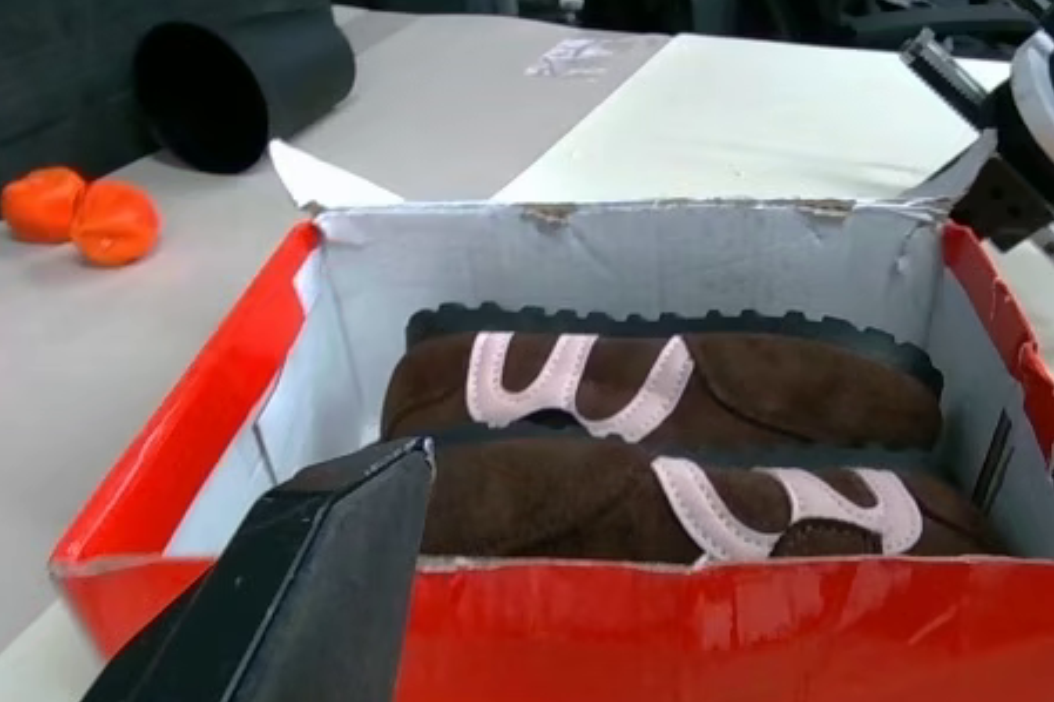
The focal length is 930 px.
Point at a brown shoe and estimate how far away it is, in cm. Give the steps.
Position in the image: (681, 390)
Endpoints: (388, 387), (933, 392)
Apparent span = sqrt((933 - 388)^2 + (392 - 387)^2) = 545 px
Real span ≈ 15.2 cm
Depth = focal length * real span / apparent span = 930 * 15.2 / 545 = 25.9 cm
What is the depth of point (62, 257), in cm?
42.2
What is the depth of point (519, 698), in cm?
17.7
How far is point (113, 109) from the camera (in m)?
0.47
